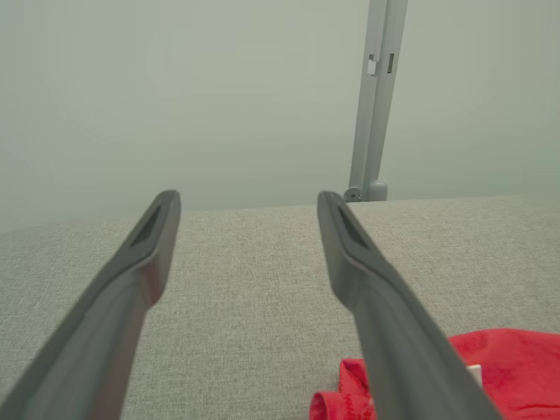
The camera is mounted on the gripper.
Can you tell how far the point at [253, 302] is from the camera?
The distance from the camera to the point at [253, 302] is 27.3 centimeters.
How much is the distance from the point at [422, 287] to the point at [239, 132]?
Measured in 3D, the distance from the point at [422, 287] to the point at [239, 132] is 45.9 centimeters.
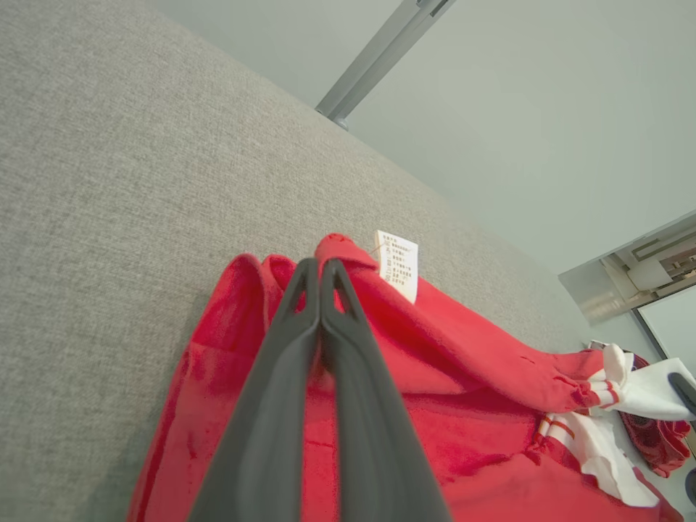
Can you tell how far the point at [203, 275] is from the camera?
The distance from the camera to the point at [203, 275] is 15.1 centimeters.
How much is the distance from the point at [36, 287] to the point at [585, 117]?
Measured in 3D, the distance from the point at [36, 287] to the point at [585, 117] is 93.1 centimeters.
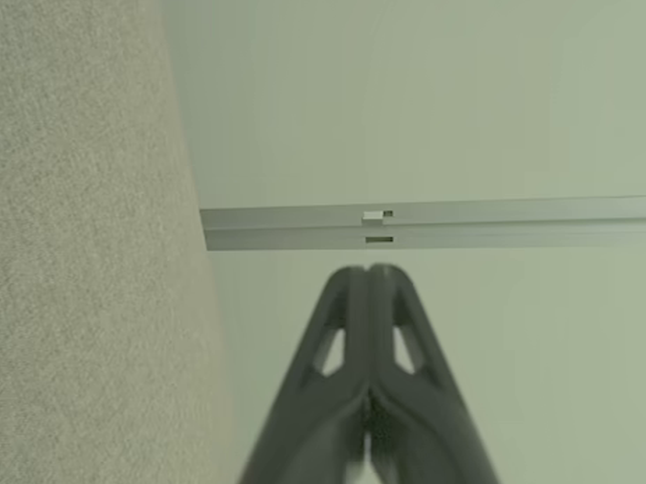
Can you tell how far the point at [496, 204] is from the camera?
The distance from the camera to the point at [496, 204] is 81.7 centimeters.
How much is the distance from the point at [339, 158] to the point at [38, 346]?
Measured in 3D, the distance from the point at [339, 158] to the point at [38, 346] is 57.0 centimeters.
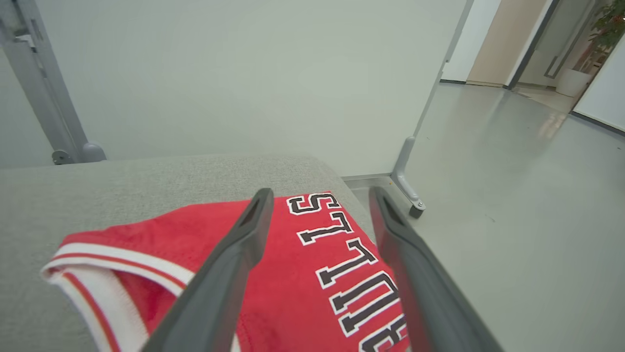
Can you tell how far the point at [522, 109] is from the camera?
The distance from the camera to the point at [522, 109] is 243.5 centimeters.
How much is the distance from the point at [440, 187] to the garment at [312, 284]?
Measured in 3D, the distance from the point at [440, 187] to the garment at [312, 284] is 118.1 centimeters.
